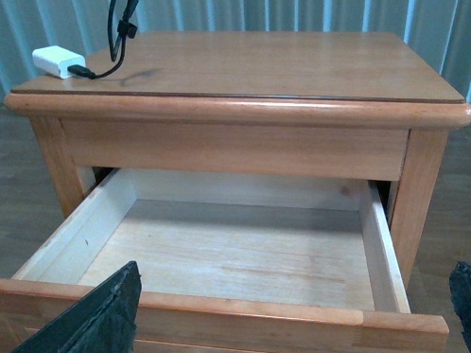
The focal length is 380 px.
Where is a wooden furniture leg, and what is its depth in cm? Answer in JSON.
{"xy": [426, 144], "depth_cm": 38.0}
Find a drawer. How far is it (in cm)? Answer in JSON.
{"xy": [272, 290], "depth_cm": 41.9}
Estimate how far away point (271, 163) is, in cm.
41.2
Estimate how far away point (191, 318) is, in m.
0.27
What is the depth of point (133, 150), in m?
0.42
